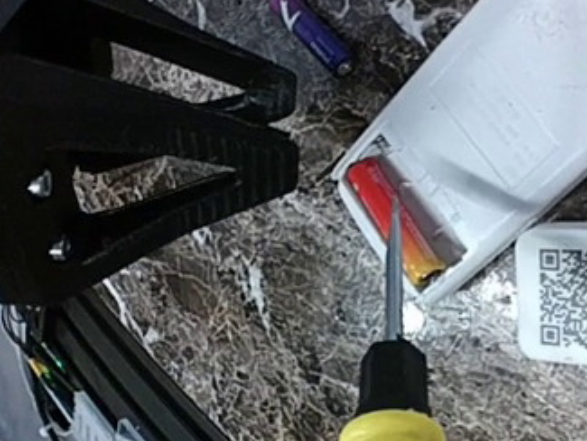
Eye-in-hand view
> Give the depth of point (324, 159) relative to the camera. A rough figure will do.
22 centimeters
> need distance point (405, 279) to point (336, 279)
A rough figure will do.
4 centimeters
> Need to know the nearer one: point (336, 279) or point (405, 279).
point (405, 279)
> What distance separates point (4, 232) from the camera? A rough figure will do.
14 centimeters
> Tell me how far into the scene point (423, 6) sits, measured from the camera. A rough figure will do.
18 centimeters
